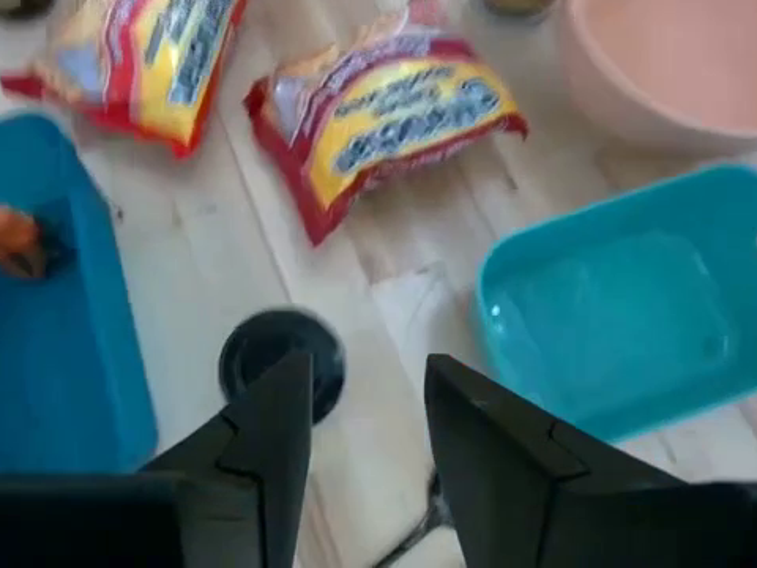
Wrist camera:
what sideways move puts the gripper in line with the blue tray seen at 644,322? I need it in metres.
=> 0.163 m right
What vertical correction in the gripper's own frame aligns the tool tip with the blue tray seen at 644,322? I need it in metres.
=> 0.060 m down
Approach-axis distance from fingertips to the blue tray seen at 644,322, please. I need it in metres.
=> about 0.156 m
